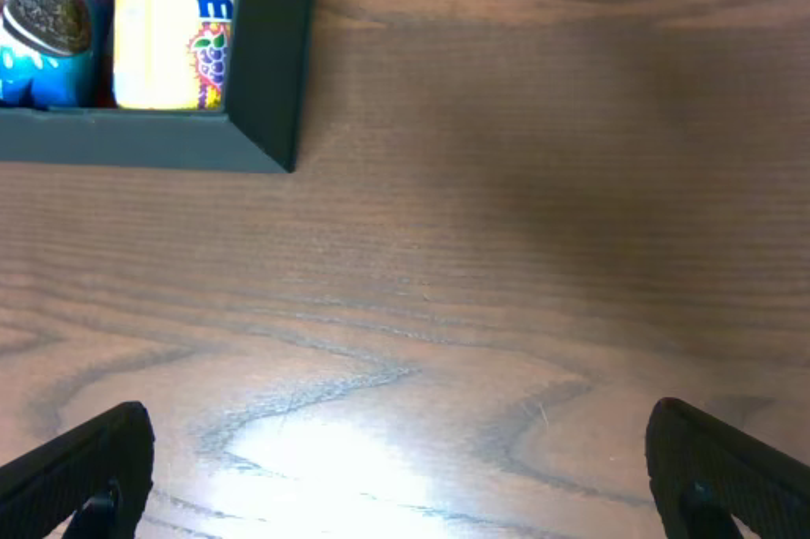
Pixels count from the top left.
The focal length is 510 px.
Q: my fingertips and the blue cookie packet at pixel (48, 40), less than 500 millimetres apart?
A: yes
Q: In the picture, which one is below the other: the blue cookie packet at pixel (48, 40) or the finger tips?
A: the finger tips
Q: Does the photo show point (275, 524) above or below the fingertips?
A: below
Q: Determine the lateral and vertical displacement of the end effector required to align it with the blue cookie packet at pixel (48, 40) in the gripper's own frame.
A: left 148 millimetres / up 64 millimetres
